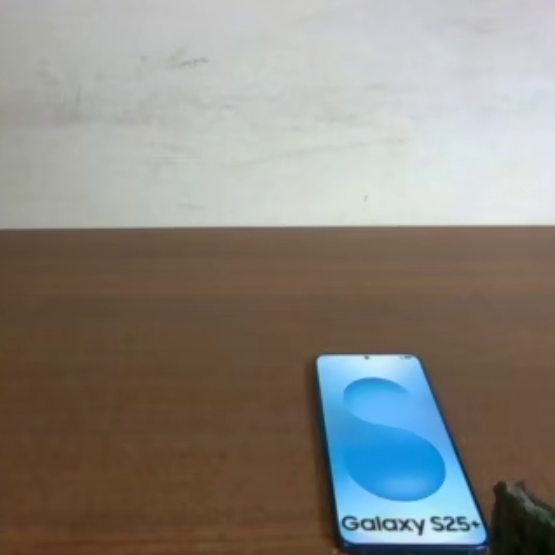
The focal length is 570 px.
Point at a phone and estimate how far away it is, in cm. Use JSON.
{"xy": [402, 496], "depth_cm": 30.0}
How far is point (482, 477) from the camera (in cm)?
32.0
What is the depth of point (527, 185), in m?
0.595
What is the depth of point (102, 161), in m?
0.589
